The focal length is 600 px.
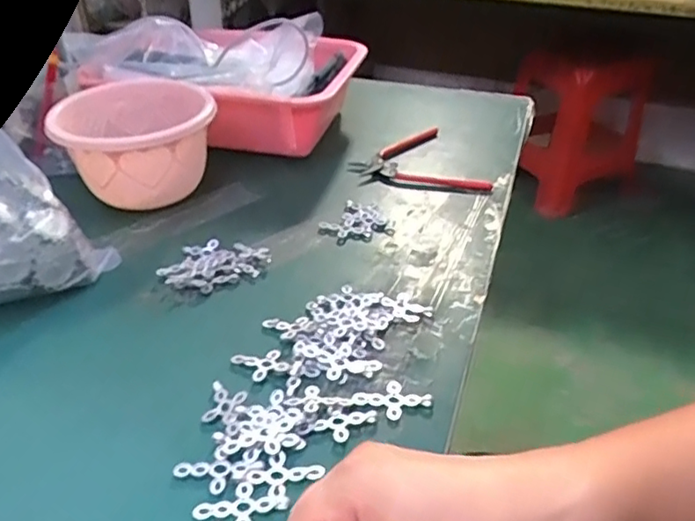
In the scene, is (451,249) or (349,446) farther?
(451,249)

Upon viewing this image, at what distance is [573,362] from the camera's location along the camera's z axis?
4.564 ft

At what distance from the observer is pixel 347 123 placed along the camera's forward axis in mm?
734

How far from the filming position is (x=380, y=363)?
0.403 metres

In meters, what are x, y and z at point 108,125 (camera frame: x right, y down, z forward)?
(-0.243, -0.137, 0.606)

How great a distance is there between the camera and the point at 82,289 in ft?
1.549

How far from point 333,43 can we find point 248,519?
0.573 meters

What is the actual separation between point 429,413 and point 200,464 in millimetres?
140

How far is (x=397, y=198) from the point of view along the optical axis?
0.581m

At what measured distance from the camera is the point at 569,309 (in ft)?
5.656

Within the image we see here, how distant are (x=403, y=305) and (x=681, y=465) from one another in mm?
216

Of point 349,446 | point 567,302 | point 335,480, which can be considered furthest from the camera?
point 567,302

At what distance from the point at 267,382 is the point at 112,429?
0.319 ft

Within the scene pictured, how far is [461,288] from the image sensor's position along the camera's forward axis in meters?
0.470

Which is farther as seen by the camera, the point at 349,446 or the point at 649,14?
the point at 649,14

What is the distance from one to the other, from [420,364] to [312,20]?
441 millimetres

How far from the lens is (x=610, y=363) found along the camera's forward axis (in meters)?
1.507

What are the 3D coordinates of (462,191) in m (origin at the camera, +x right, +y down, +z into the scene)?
(0.115, -0.069, 0.597)

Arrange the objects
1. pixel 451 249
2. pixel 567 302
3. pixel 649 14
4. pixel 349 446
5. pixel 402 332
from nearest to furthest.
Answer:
pixel 349 446 → pixel 402 332 → pixel 451 249 → pixel 649 14 → pixel 567 302

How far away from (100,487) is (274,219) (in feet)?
0.934

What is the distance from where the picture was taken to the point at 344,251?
521mm

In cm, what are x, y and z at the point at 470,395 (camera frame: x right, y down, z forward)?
(24.7, 27.1, 119.7)

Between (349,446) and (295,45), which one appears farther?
(295,45)
